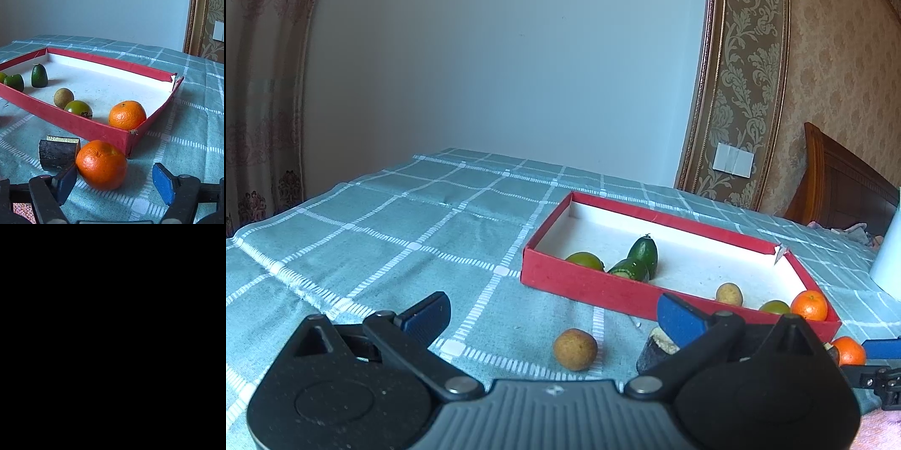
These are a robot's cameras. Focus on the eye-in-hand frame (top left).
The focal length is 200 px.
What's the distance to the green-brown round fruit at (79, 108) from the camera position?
About 222 millimeters.
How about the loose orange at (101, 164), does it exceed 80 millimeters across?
No.
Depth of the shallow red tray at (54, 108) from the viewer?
The depth is 215 millimeters.
